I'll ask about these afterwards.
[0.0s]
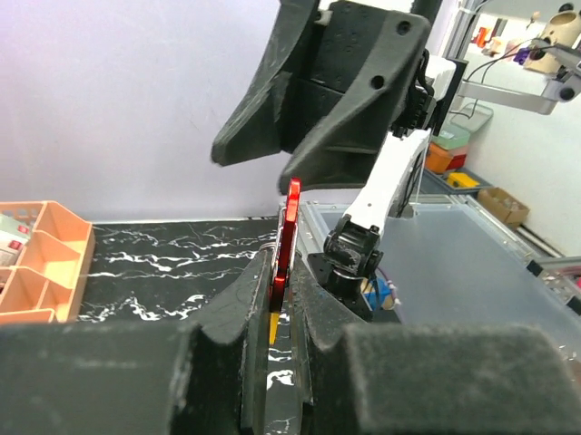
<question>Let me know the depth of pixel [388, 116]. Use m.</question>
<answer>0.21 meters.</answer>
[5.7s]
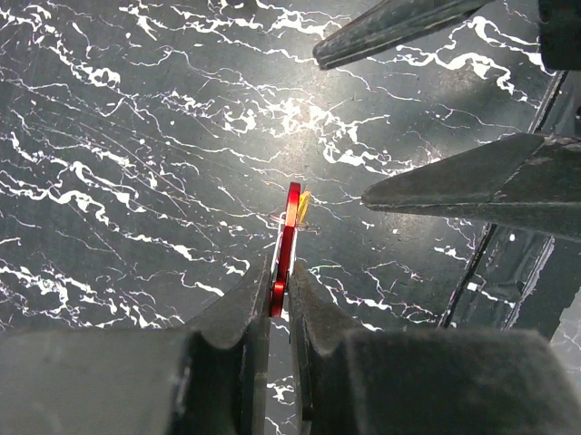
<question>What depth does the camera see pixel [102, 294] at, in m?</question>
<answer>0.50 meters.</answer>
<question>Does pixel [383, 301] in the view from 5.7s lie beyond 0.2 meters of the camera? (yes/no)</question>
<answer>Yes.</answer>
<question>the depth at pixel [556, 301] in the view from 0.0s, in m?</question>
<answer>0.70 meters.</answer>
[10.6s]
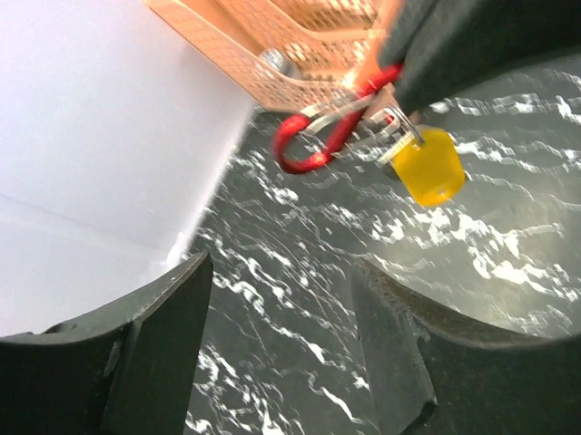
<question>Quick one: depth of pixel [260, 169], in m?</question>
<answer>0.65 meters.</answer>
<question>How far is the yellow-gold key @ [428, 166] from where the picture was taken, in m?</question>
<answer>0.13 meters.</answer>
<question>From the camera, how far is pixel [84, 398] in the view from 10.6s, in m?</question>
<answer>0.06 meters.</answer>
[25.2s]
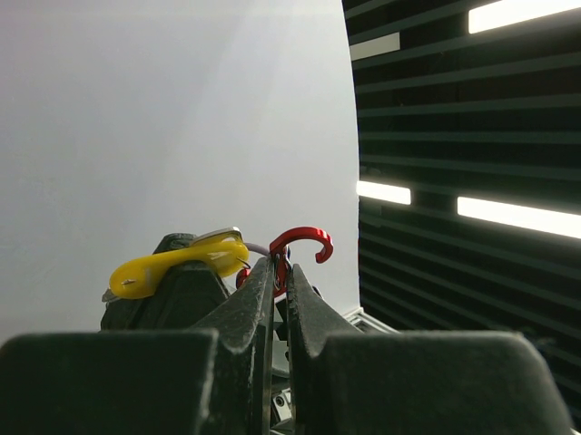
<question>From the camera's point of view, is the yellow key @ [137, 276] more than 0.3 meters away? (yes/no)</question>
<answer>No.</answer>
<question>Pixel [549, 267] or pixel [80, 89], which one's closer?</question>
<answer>Pixel [80, 89].</answer>
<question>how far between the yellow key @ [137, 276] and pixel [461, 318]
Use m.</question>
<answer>3.30 meters.</answer>
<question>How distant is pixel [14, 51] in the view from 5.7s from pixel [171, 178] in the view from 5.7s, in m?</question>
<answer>0.28 meters.</answer>
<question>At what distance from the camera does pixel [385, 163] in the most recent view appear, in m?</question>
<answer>3.01 meters.</answer>
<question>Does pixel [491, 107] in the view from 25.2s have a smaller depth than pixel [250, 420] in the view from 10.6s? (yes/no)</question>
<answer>No.</answer>
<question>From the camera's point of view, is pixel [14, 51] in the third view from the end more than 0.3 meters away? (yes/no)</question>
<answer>Yes.</answer>
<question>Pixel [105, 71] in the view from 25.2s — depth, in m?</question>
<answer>0.58 meters.</answer>
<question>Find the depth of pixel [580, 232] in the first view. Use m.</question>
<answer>2.07 meters.</answer>
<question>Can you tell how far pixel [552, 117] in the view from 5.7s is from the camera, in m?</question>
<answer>0.40 meters.</answer>
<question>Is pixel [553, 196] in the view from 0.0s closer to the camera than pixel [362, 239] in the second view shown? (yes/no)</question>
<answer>No.</answer>
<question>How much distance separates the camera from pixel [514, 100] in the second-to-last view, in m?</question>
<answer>0.42 meters.</answer>
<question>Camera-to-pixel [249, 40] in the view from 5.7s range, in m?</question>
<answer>0.44 meters.</answer>
